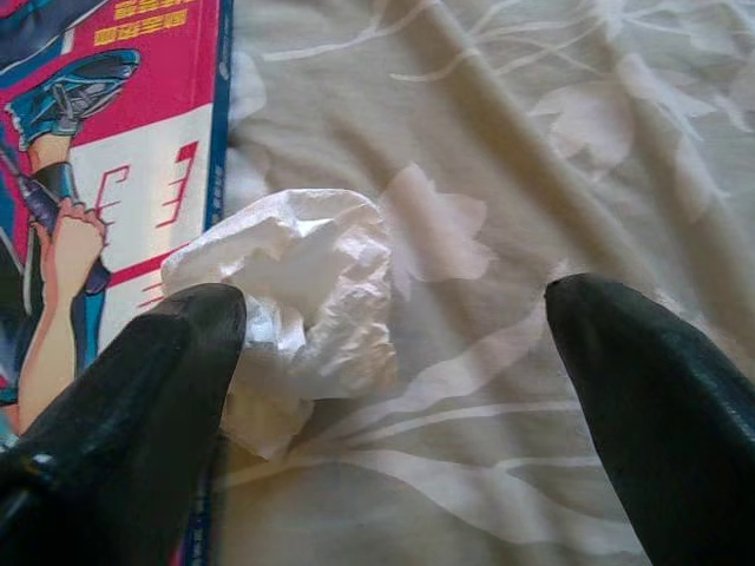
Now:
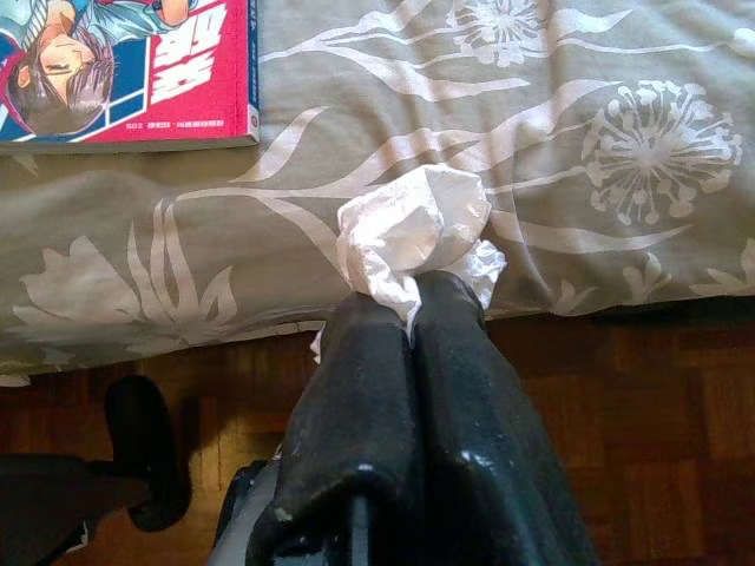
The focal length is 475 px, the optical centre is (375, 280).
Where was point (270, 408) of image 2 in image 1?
out of view
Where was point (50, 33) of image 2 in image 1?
out of view
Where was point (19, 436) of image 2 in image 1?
out of view
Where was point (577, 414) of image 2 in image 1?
out of view
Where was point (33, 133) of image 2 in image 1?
out of view
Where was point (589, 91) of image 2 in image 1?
out of view
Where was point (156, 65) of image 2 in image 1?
out of view
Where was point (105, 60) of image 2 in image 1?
out of view
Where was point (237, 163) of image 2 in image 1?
out of view
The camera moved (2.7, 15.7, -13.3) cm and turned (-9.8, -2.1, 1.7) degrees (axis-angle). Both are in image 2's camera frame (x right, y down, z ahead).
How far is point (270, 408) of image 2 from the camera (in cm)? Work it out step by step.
In image 1: out of view, so can't triangulate
Estimated depth ≈ 67.2 cm
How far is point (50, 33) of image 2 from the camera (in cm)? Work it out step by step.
In image 1: out of view, so can't triangulate
Estimated depth ≈ 25.0 cm
